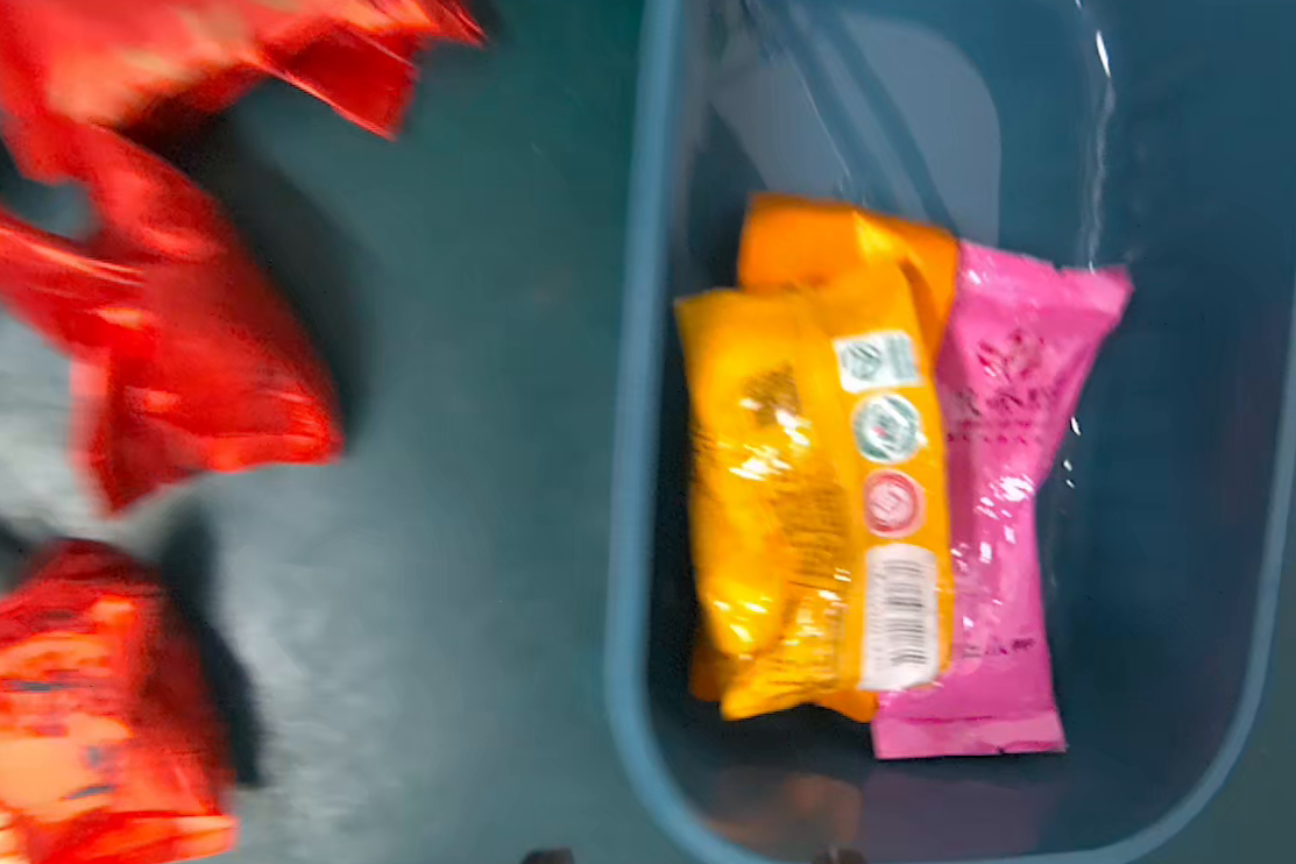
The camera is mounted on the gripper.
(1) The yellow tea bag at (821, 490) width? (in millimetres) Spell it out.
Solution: Sixty millimetres
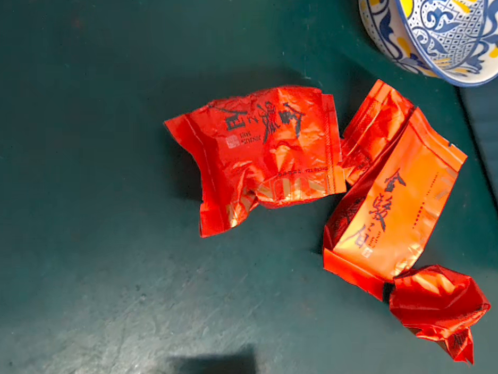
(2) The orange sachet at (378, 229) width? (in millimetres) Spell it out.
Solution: Fifty-five millimetres
